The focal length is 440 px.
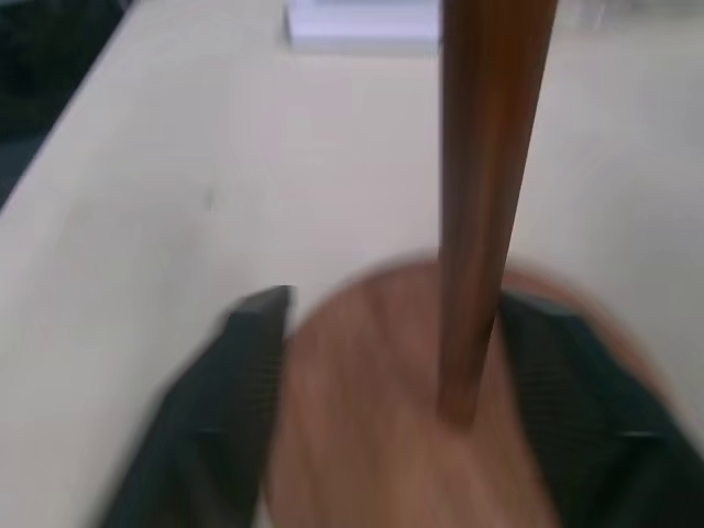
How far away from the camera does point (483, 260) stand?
0.270ft

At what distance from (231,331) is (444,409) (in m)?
0.090

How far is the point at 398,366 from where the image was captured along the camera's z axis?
0.161 meters

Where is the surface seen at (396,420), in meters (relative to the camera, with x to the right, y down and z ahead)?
(0.015, 0.054, 0.150)

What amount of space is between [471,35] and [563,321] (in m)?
0.050

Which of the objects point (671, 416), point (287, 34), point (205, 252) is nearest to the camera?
point (671, 416)

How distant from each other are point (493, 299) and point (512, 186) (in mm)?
29

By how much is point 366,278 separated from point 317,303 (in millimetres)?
26

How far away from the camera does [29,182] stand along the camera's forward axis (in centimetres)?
29.0

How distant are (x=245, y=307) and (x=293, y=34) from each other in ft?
1.138

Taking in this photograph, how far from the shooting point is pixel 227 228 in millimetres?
233

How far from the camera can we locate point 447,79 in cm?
6.3

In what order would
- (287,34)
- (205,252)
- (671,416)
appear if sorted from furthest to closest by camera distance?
(287,34) > (205,252) > (671,416)

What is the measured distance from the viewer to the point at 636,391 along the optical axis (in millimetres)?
64

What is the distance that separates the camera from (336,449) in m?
0.148

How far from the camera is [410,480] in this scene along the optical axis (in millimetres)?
139

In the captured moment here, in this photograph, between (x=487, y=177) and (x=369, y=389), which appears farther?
(x=369, y=389)

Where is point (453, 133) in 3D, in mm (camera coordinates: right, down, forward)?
(16, -21, 68)

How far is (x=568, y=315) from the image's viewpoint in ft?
0.256

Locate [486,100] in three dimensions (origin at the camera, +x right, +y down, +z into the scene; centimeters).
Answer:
(1.9, -2.4, 6.1)

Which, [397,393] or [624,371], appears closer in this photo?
[624,371]

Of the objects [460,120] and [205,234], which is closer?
[460,120]

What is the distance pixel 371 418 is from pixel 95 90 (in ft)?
1.193
